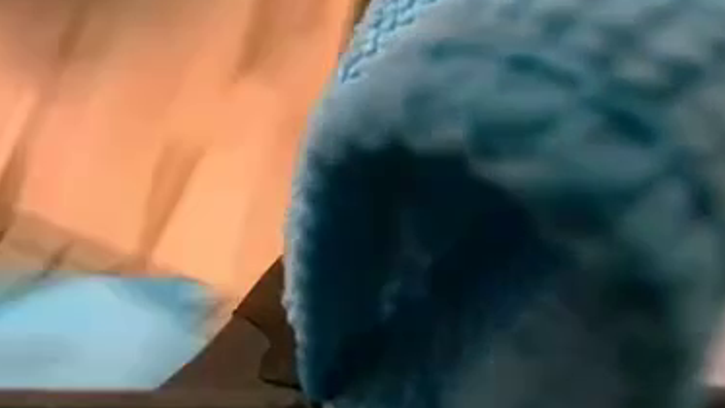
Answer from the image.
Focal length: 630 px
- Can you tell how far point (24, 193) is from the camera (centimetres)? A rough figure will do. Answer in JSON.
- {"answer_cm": 38}
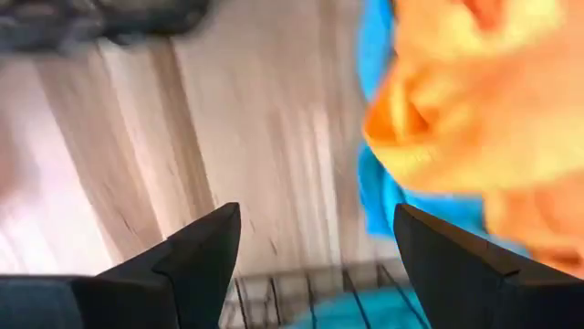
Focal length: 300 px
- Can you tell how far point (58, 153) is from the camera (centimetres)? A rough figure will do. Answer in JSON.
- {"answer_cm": 20}
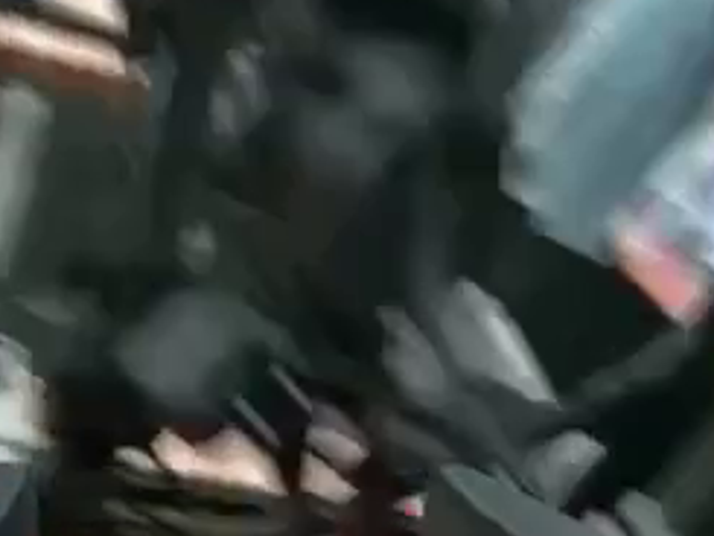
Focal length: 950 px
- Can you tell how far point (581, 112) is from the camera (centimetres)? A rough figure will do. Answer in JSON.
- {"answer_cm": 328}
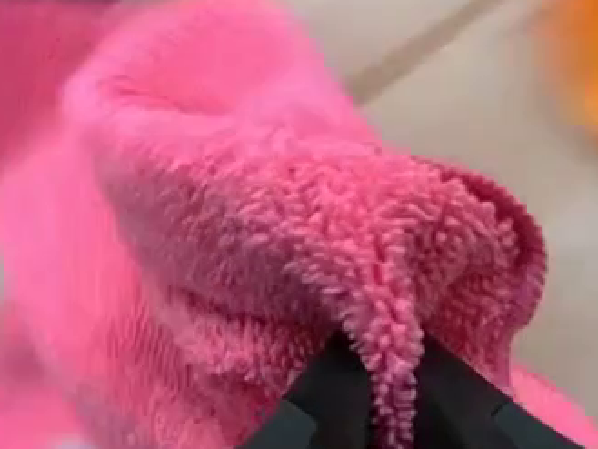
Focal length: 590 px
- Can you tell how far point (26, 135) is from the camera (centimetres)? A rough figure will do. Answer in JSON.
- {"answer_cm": 22}
